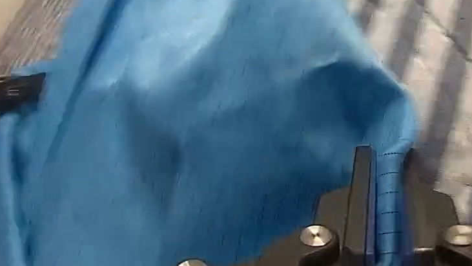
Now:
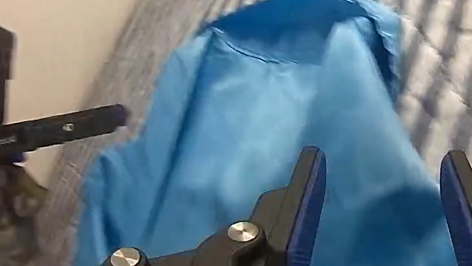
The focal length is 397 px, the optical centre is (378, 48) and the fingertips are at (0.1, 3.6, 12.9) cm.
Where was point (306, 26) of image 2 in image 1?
out of view
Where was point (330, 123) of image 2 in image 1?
out of view
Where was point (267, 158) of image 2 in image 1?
[188, 47]
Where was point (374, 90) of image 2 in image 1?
out of view
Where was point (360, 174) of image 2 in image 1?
[294, 48]
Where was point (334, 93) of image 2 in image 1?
out of view
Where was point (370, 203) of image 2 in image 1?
[304, 75]
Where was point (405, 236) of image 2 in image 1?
[342, 108]
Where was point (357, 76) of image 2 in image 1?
out of view
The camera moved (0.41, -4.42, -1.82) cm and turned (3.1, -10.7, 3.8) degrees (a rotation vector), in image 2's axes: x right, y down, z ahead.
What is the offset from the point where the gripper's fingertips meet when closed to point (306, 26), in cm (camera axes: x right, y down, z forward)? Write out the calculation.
In image 1: out of view, so can't triangulate
Estimated depth ≈ 25.8 cm
Right of the camera = (x − centre x) × depth / focal length = (306 − 378) × 25.8 / 397 = -4.7 cm
Down from the camera = (y − centre y) × depth / focal length = (26 − 48) × 25.8 / 397 = -1.4 cm
From the fingertips = (right, down, depth) − fingertips = (-4.7, -1.4, 25.8) − (0.1, 3.6, 12.9) = (-4.8, -5.0, 12.9) cm
Would closing now pinch that exact spot? no
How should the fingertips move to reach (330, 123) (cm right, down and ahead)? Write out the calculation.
In image 1: out of view, so can't triangulate
Estimated depth ≈ 18.2 cm
Right of the camera = (x − centre x) × depth / focal length = (330 − 378) × 18.2 / 397 = -2.2 cm
Down from the camera = (y − centre y) × depth / focal length = (123 − 48) × 18.2 / 397 = 3.4 cm
From the fingertips = (right, down, depth) − fingertips = (-2.2, 3.4, 18.2) − (0.1, 3.6, 12.9) = (-2.3, -0.2, 5.3) cm
Would closing now pinch that exact spot? no
